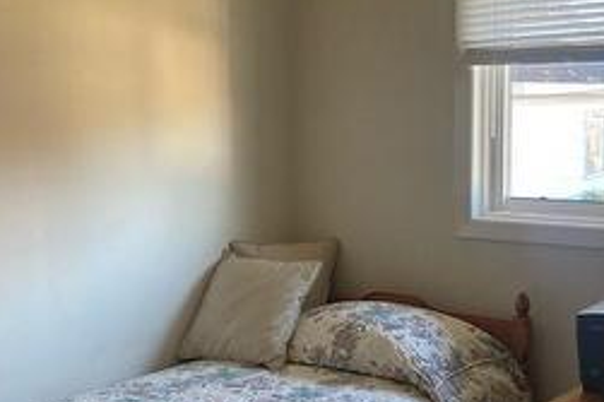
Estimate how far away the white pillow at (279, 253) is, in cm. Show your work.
Edges: (226, 251), (339, 249)
Physical size ≈ 40.5 cm
Size in the image = √((339 - 226)² + (251 - 249)²) = 113 px
Focal length ≈ 930 px
Distance = focal length · physical size / size in the image = 930 · 40.5 / 113 = 333.3 cm
